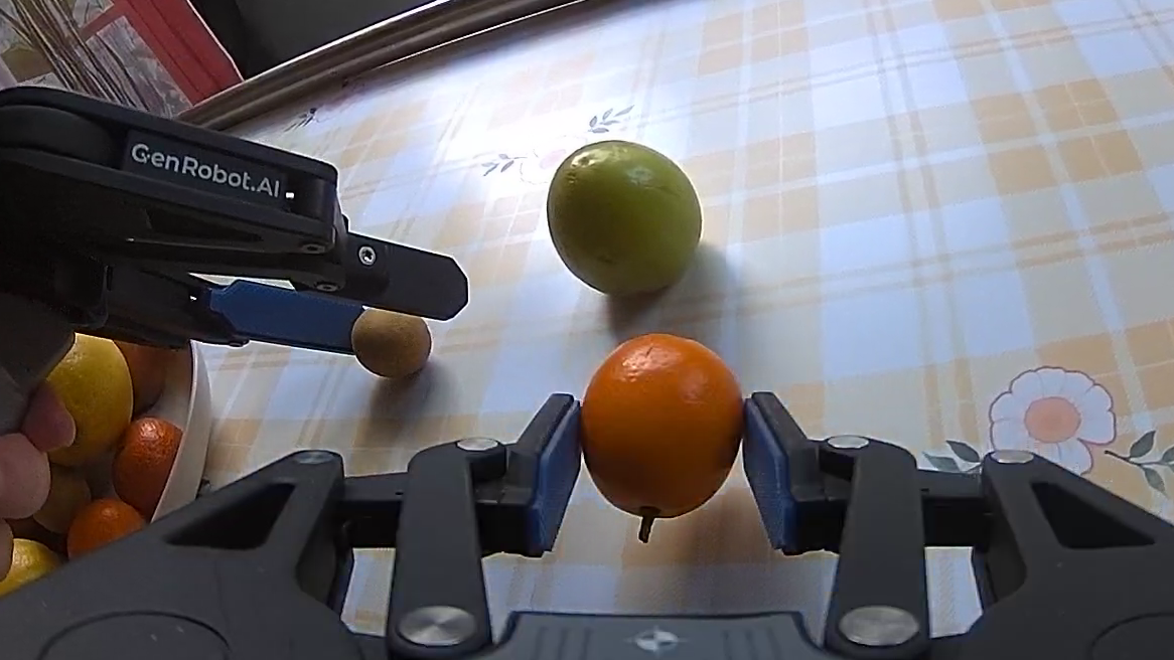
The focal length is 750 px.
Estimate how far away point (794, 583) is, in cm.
15.3
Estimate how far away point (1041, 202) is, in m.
0.201
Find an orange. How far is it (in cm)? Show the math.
Position in the image: (663, 422)
Opposite edges: (594, 480), (729, 369)
Apparent size = sqrt((729 - 594)^2 + (480 - 369)^2) = 175 px
Physical size ≈ 3.2 cm
Distance from the camera = focal length * physical size / apparent size = 750 * 3.2 / 175 = 13.7 cm
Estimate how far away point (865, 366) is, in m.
0.187
